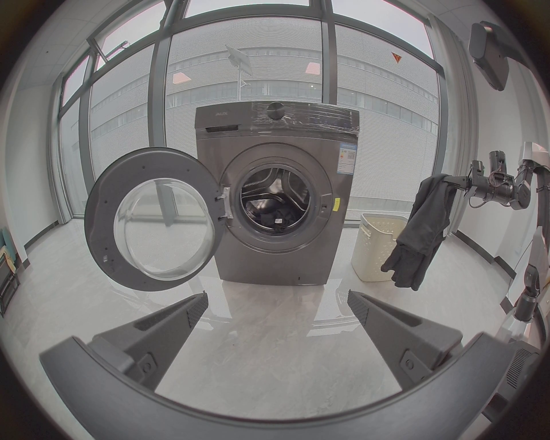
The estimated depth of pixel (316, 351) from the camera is 45.3 centimeters.
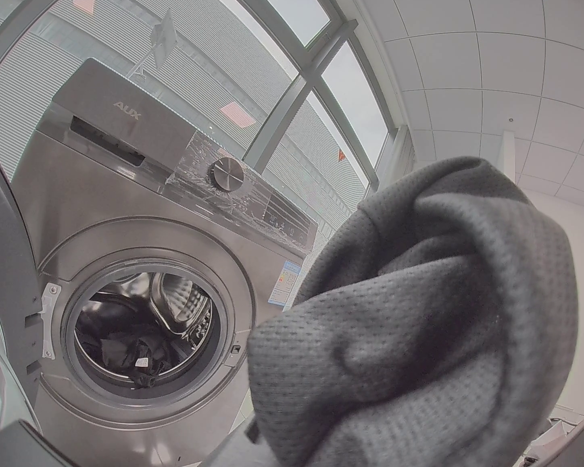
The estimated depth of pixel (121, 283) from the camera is 47.6 centimeters.
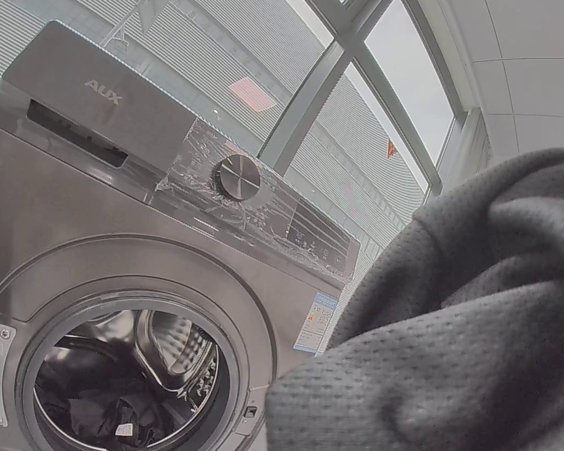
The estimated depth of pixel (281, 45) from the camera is 130.3 centimeters.
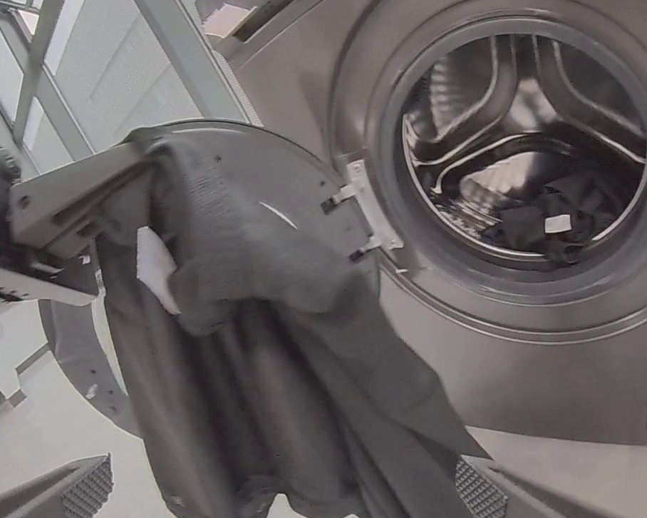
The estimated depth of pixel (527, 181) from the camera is 64.8 centimeters.
